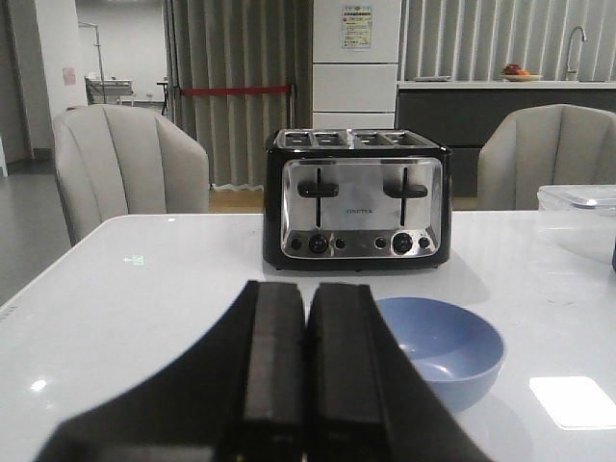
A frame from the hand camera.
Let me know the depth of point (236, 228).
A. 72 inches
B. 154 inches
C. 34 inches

C

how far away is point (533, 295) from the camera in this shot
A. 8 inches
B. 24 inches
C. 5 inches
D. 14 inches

B

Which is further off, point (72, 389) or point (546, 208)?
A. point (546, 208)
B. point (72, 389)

A

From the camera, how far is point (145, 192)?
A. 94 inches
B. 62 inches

B

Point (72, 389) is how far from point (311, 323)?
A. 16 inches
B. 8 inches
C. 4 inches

A

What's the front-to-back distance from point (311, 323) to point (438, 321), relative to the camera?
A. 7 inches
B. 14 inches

B

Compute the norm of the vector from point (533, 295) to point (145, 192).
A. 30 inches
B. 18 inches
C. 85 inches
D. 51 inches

D

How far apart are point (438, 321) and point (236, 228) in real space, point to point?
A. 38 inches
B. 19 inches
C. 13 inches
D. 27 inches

B

